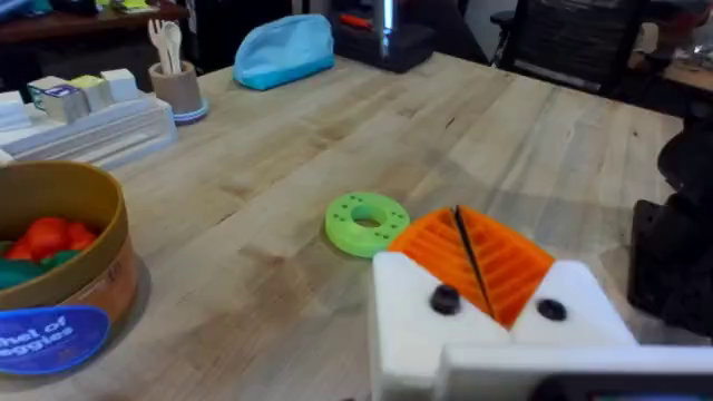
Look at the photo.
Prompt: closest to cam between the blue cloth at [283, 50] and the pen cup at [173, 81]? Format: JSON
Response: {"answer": "pen cup"}

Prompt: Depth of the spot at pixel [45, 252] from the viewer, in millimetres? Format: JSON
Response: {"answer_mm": 287}

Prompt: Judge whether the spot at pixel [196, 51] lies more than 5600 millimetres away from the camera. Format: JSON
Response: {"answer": false}

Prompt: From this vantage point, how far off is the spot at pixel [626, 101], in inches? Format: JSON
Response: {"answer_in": 65.2}

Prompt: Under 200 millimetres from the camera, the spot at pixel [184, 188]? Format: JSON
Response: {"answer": false}

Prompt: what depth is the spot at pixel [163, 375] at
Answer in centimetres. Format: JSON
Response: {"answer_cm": 28.8}

